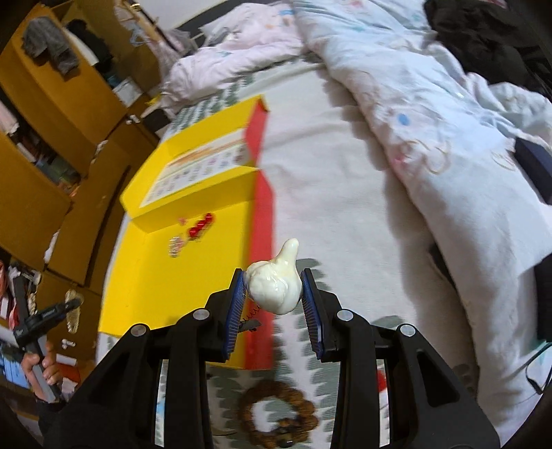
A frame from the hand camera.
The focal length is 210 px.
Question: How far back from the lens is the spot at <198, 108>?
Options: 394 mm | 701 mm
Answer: 701 mm

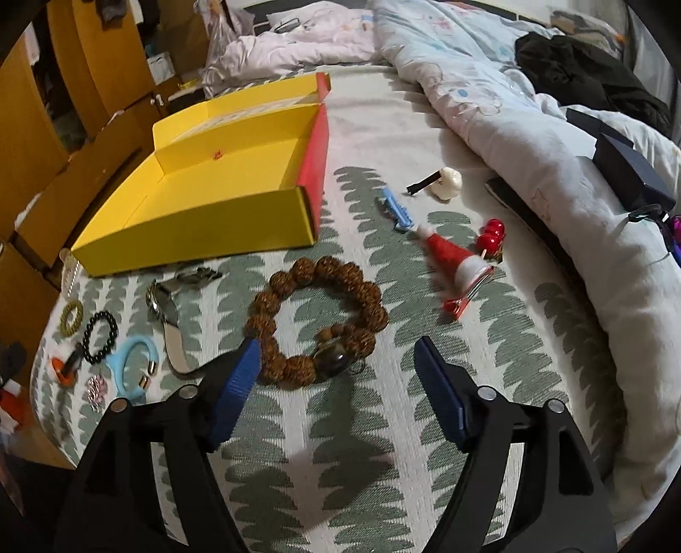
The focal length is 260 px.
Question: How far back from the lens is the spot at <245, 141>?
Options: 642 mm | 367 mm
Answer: 367 mm

